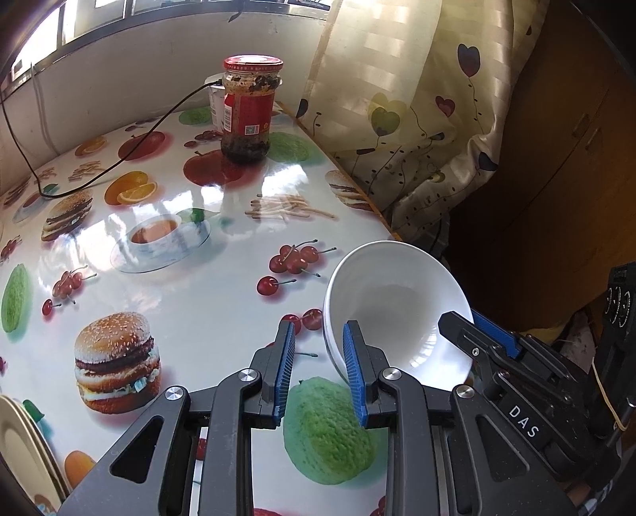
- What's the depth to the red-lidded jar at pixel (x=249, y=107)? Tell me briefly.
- 22.0 cm or so.
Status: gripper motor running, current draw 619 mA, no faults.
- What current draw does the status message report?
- 619 mA
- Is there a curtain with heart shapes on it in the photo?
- Yes, a pale curtain with heart shapes hangs behind the table.
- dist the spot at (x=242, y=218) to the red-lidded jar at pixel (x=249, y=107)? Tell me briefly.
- Close to 12.7 cm.
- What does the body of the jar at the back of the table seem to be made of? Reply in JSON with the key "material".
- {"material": "glass"}
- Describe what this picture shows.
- A robot gripper with blue-lined fingers reaches over a table with a food-printed cover, where a white bowl and a jar stand near a curtain.
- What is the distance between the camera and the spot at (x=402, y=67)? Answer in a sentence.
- It's about 26.0 cm away.
